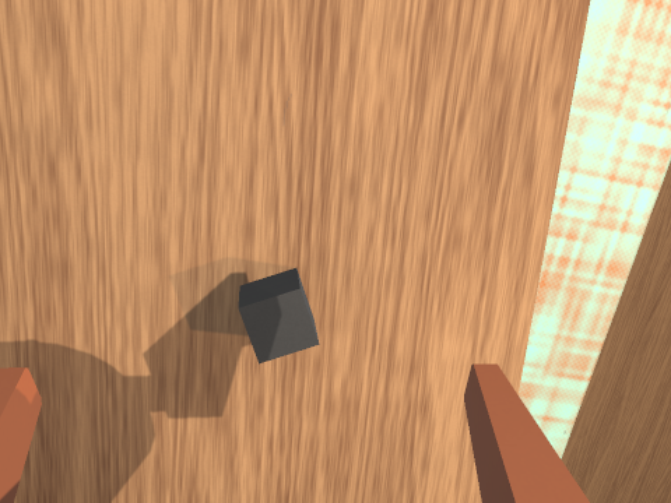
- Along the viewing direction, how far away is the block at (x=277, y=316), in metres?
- 0.211 m
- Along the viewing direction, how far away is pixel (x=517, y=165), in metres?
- 0.227 m
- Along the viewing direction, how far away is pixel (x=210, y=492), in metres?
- 0.252 m
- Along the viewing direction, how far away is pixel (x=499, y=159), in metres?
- 0.226 m
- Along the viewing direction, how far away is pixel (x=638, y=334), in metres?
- 1.270 m
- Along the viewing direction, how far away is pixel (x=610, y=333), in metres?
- 1.262 m
